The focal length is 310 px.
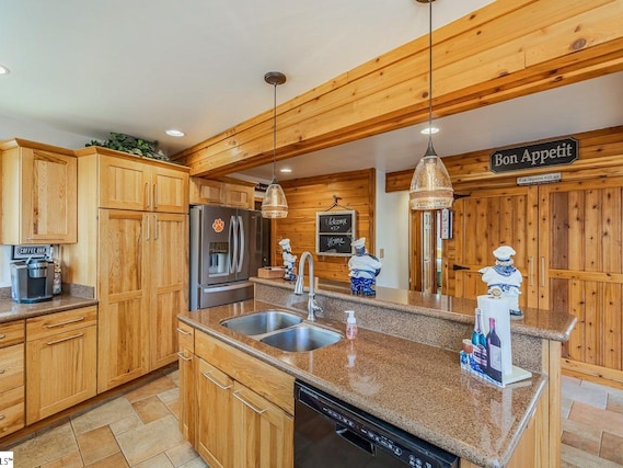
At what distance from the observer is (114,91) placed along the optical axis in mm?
2089

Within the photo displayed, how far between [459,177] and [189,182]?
120 inches

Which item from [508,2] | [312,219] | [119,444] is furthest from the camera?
[312,219]

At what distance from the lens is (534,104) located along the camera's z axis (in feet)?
7.50

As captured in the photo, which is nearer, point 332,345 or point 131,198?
point 332,345

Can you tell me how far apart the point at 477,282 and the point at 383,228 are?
1.37 meters

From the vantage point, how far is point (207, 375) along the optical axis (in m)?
1.83

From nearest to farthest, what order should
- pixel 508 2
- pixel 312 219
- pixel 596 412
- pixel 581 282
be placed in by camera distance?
pixel 508 2 < pixel 596 412 < pixel 581 282 < pixel 312 219

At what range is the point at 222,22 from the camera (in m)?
1.42

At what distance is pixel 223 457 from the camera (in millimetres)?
1701

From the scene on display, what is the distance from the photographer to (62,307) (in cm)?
238

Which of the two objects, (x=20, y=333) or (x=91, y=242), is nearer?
(x=20, y=333)

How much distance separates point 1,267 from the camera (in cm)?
255

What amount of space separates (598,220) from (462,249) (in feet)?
4.24

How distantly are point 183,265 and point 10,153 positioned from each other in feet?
5.34

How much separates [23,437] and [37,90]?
2419 millimetres

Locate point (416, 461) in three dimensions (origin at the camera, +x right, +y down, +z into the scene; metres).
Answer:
(0.30, 0.66, 0.90)

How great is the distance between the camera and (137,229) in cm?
289

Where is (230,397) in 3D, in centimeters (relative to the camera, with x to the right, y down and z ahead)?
(-43, 87, 166)

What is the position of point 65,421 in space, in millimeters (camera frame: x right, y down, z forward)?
(-1911, 1453, 2418)

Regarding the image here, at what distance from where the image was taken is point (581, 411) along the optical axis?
101 inches

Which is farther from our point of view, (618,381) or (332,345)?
(618,381)

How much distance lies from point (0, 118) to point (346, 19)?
2927 mm
